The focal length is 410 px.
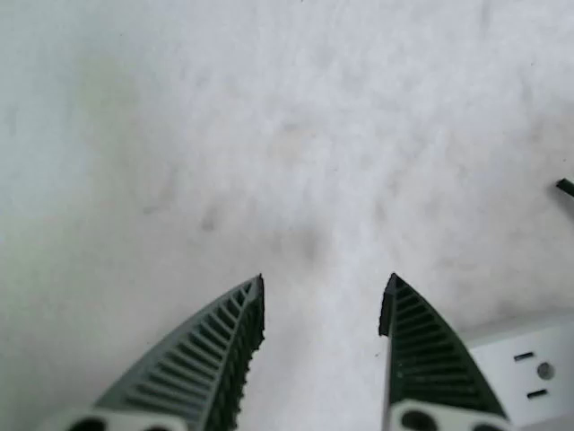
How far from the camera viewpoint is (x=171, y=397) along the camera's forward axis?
0.081m

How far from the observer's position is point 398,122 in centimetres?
14.5

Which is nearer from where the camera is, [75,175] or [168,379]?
[168,379]

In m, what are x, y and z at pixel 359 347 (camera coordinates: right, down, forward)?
(0.029, 0.048, 0.144)

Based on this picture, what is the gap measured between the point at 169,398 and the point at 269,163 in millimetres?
89

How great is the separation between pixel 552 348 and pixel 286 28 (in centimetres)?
13.6

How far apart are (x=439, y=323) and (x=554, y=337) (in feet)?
0.151

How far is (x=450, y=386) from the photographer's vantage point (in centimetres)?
8.4

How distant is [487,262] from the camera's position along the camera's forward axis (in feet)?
0.460

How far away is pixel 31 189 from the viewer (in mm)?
160

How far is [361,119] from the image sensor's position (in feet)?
0.482

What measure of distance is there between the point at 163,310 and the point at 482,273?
0.375 ft

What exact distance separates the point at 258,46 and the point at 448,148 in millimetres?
78

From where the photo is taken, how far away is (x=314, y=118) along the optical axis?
0.489 feet

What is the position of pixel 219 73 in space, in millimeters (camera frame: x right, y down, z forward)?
(-22, -52, 154)

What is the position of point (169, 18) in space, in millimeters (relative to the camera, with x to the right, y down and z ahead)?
(-41, -74, 157)

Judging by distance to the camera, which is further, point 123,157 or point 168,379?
point 123,157

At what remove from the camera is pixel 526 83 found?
5.55 inches

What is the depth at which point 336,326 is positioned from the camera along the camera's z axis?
14.5 cm

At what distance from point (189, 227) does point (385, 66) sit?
0.092m

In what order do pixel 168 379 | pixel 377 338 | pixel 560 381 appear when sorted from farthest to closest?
1. pixel 377 338
2. pixel 560 381
3. pixel 168 379

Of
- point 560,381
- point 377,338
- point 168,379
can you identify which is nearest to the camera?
point 168,379
